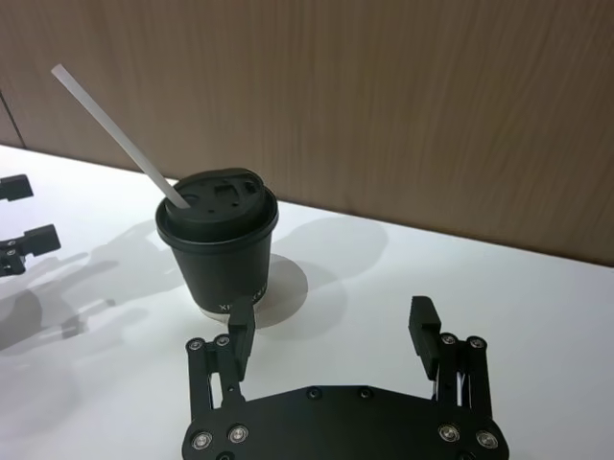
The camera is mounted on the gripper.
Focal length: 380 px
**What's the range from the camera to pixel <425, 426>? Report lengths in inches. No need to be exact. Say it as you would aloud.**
four inches

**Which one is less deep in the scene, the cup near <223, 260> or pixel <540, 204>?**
the cup near <223, 260>

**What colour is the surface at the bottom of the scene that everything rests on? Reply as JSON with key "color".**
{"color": "white"}

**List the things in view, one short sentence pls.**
A black lidded cup with a straw, a white table, a wood-grain panel, a black gripper, and part of another black device at the left edge.

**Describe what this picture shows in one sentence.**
A robot gripper's view of a black takeaway cup with a straw through its lid, standing on a white table in front of a brown wood-grain panel.

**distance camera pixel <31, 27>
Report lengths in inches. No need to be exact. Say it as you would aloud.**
seventeen inches

